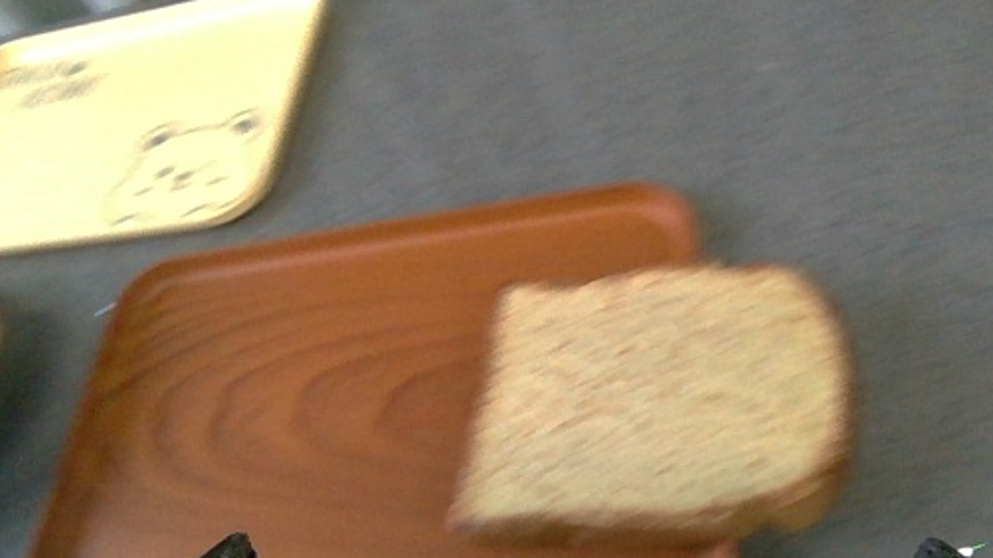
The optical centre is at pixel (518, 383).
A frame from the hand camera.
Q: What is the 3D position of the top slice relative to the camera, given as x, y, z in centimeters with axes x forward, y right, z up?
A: (28.9, 5.4, -0.8)
